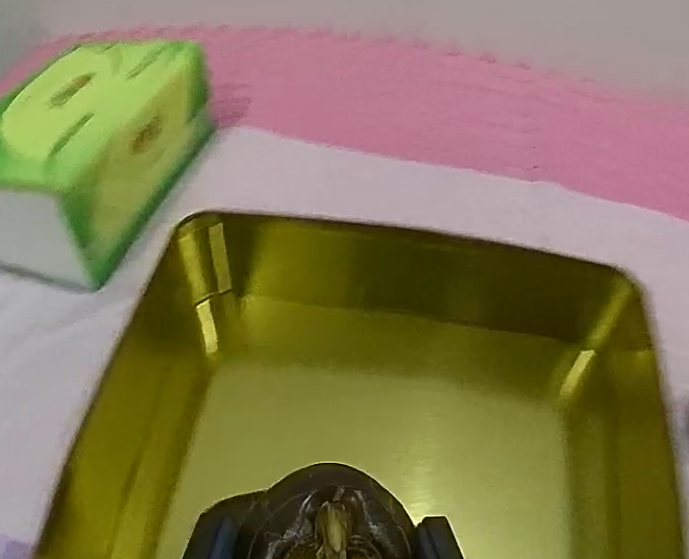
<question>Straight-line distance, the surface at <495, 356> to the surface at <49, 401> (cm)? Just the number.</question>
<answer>18.2</answer>
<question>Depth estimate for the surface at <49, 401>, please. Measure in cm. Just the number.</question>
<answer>21.3</answer>
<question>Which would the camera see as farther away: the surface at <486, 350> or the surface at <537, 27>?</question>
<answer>surface at <537, 27></answer>
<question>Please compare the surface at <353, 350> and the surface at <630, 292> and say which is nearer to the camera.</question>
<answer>surface at <630, 292></answer>
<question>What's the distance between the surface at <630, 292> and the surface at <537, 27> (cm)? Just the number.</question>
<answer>26.8</answer>
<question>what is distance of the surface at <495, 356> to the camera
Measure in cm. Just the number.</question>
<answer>23.4</answer>
